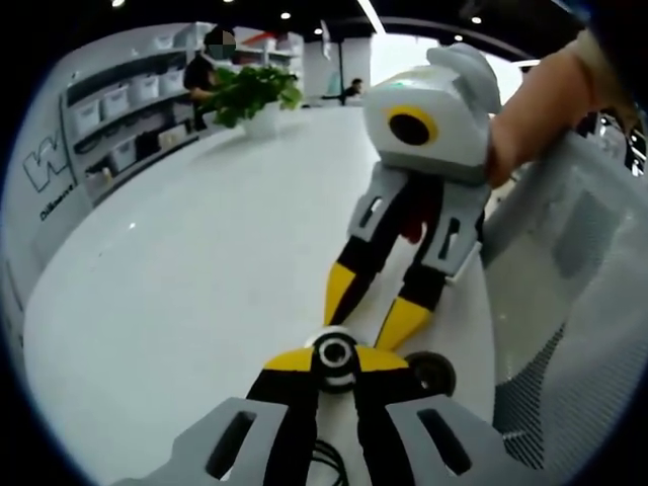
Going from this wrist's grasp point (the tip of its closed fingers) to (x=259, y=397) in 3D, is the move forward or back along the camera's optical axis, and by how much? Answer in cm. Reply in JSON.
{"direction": "back", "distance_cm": 5.4}

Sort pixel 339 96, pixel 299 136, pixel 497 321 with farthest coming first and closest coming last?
pixel 339 96 → pixel 299 136 → pixel 497 321

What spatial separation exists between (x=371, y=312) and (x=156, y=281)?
0.239m

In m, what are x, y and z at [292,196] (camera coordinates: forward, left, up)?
(0.309, 0.059, 0.078)

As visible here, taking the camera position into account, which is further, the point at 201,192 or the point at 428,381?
the point at 201,192

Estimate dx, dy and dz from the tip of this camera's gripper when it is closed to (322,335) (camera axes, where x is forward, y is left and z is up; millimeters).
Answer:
(15, 10, 3)

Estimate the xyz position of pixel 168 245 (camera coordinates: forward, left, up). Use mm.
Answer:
(239, 229, 6)

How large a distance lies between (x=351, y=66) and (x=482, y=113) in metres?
4.940

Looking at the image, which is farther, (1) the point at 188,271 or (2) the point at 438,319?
(1) the point at 188,271

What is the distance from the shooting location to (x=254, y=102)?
0.533 meters

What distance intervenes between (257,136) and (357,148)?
38.0cm

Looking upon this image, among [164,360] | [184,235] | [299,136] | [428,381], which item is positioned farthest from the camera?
[299,136]

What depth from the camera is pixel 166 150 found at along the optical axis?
1465 mm

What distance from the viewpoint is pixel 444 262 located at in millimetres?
110

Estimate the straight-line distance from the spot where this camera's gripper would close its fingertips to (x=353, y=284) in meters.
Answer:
0.046

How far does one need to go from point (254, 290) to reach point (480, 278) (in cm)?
22.0

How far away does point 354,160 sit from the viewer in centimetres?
42.0

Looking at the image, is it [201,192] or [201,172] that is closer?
[201,192]

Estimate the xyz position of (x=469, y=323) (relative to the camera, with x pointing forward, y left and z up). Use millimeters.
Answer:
(147, -115, -62)

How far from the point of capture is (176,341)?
14.0 cm

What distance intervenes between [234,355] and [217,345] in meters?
0.019

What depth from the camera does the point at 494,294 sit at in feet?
0.622

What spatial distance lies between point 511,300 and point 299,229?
256 millimetres

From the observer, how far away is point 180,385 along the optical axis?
11.2 centimetres

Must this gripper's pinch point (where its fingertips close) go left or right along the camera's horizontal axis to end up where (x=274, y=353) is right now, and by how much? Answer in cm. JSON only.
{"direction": "left", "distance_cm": 4.5}

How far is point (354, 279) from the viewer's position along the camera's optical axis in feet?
0.461

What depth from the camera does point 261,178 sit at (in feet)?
1.223
